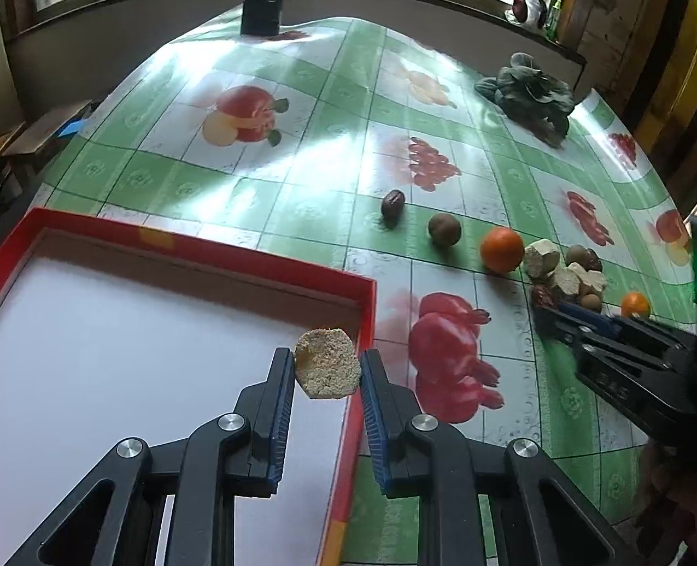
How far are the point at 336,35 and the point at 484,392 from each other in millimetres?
484

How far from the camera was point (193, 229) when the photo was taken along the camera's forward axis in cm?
22.6

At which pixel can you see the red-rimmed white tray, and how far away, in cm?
(83, 360), 14.6 cm

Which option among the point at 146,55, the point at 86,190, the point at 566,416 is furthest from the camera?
the point at 146,55

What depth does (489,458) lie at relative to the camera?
71 millimetres

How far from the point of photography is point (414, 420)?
0.278ft

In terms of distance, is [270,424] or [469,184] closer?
[270,424]

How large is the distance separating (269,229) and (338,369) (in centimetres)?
14.9

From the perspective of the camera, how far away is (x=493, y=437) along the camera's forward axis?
0.561ft

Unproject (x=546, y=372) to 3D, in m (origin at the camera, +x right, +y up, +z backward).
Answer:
(0.140, -0.062, -0.203)

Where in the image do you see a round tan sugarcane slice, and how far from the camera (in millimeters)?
(328,370), 117 millimeters

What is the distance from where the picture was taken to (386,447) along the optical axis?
3.11 inches

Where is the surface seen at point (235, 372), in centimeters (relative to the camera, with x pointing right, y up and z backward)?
(-5.9, -4.8, -16.6)

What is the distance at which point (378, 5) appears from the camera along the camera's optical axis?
3.030 feet

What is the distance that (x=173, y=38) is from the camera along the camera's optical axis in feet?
3.140

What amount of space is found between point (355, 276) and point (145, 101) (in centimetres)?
28.8

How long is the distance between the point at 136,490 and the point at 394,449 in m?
0.063

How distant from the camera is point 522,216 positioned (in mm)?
297

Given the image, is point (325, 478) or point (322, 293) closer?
point (325, 478)
